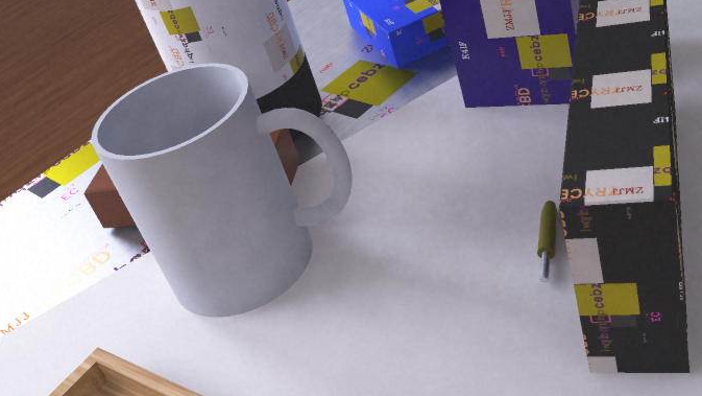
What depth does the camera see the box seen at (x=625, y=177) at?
About 32.2 cm
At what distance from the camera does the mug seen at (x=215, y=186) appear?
About 42.0 cm
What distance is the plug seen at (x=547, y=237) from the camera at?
About 43.2 cm
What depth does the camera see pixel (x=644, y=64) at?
About 37.4 cm
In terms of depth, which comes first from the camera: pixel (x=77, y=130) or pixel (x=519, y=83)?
Pixel (x=519, y=83)
